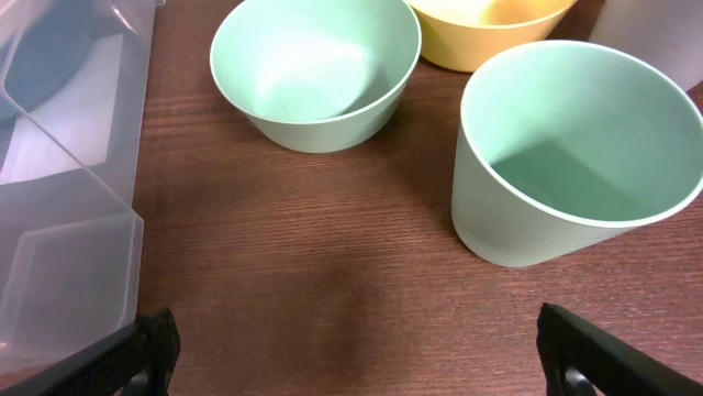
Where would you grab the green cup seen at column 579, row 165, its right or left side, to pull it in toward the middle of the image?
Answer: left
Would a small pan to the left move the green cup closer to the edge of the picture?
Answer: yes
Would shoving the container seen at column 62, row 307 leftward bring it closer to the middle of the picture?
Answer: no
